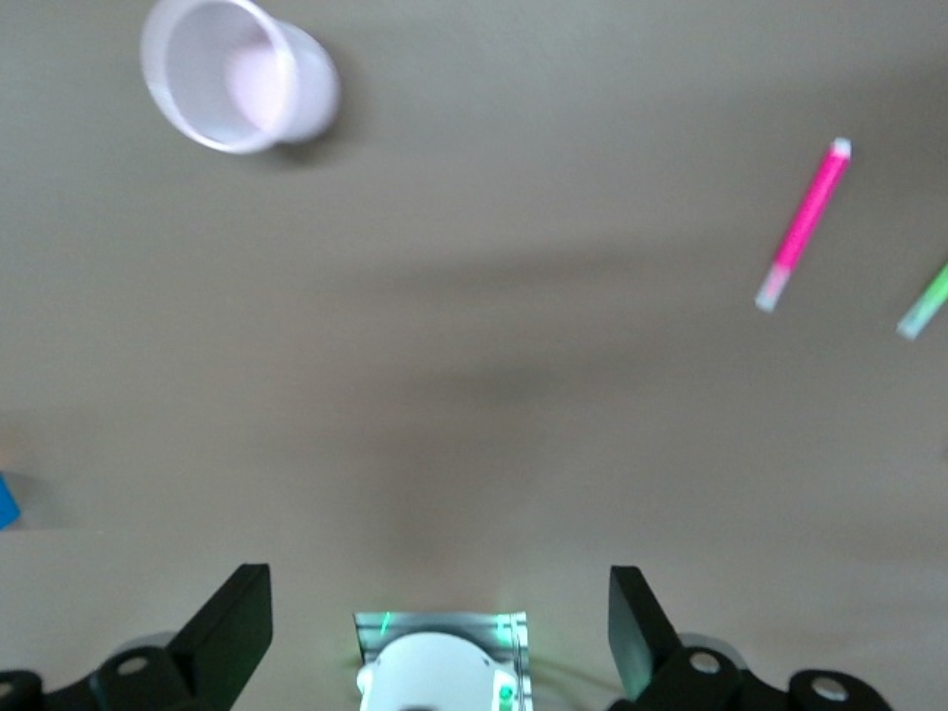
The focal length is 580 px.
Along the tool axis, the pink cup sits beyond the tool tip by 27.6 centimetres.
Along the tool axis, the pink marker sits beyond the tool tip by 29.3 centimetres.
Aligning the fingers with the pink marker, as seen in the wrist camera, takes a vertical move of 14.3 centimetres up.
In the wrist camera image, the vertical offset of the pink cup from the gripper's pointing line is 25.0 centimetres up.
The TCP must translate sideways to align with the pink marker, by 26.2 centimetres right.
